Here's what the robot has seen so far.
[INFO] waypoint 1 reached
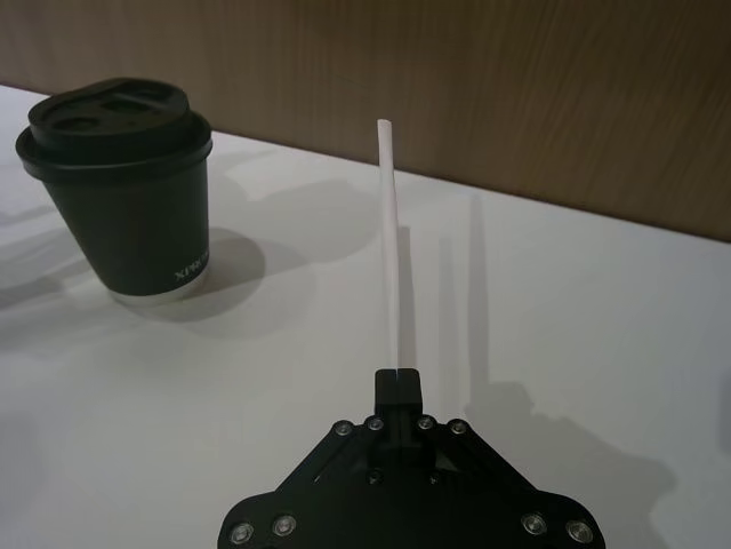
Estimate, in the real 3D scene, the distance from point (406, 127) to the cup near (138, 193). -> About 26.1 centimetres.
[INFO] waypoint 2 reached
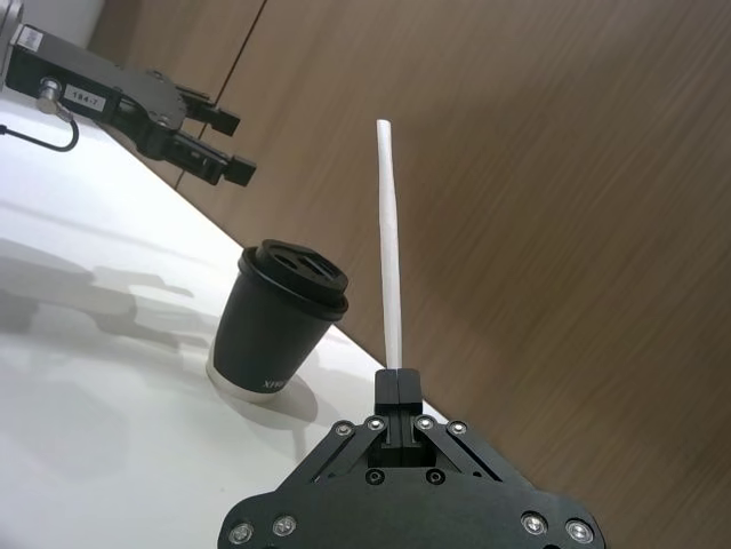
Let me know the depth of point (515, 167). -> About 47.5 centimetres.
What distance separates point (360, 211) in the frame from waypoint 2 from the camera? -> About 55.9 centimetres.
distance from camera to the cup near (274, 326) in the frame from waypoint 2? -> About 30.5 centimetres.
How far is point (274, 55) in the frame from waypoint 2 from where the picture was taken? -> About 62.8 centimetres.
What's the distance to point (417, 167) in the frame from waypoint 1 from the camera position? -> About 42.7 centimetres.
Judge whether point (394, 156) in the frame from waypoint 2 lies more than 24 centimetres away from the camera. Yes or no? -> Yes.
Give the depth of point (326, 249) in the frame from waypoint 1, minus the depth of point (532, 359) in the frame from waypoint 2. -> -13.9 centimetres.
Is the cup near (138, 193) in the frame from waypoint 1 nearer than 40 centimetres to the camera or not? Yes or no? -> Yes.
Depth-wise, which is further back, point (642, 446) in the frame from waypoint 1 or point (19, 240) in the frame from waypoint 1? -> Point (19, 240) in the frame from waypoint 1.
